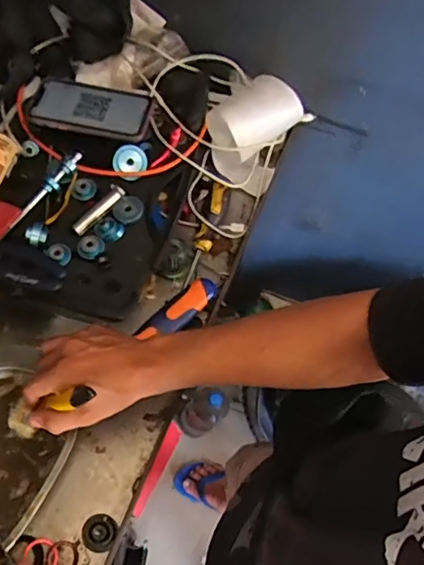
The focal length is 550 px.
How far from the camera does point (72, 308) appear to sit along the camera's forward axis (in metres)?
0.666

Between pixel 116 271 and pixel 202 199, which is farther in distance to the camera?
pixel 202 199

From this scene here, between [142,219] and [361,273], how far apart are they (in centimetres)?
59.7

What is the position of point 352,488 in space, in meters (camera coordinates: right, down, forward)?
(0.090, 0.133, 0.346)

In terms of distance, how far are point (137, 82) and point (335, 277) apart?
61.4 centimetres

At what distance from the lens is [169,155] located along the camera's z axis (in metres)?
0.701

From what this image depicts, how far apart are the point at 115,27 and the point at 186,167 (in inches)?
7.53

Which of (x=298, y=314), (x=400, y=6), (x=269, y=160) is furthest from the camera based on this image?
(x=269, y=160)

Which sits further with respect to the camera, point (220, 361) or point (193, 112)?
point (193, 112)

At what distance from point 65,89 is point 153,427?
1.460 ft

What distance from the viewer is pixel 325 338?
0.479 metres

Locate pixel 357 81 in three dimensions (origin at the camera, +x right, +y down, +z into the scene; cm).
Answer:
(18.6, -25.6, 74.6)

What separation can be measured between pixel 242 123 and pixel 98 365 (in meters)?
0.373

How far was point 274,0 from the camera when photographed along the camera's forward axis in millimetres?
691

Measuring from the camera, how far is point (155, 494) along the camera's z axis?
1324 mm

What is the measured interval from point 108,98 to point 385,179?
43.2 cm

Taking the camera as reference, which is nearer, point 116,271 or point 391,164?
point 116,271

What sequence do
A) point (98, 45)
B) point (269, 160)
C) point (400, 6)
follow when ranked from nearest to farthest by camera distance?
point (400, 6)
point (98, 45)
point (269, 160)

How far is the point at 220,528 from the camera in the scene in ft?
1.993

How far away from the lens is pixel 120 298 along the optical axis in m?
0.631

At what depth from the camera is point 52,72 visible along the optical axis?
2.435ft

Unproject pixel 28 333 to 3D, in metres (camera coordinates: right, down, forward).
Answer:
(-0.224, 0.063, 0.650)

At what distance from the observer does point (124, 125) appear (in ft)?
2.278
